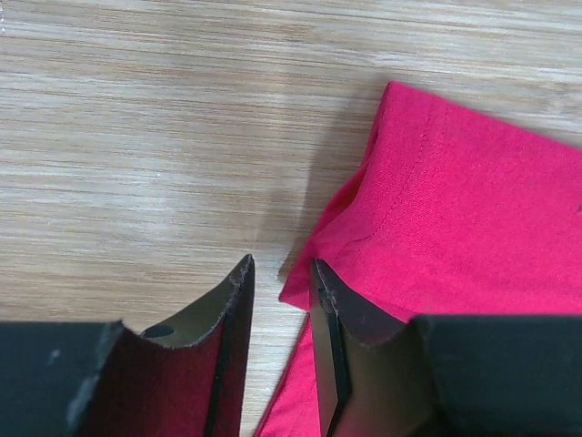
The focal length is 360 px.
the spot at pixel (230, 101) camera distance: 0.13 m
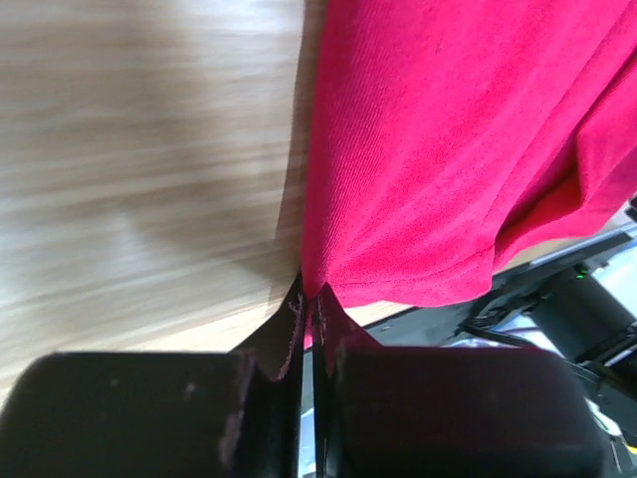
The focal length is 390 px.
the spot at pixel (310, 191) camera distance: 0.11 m
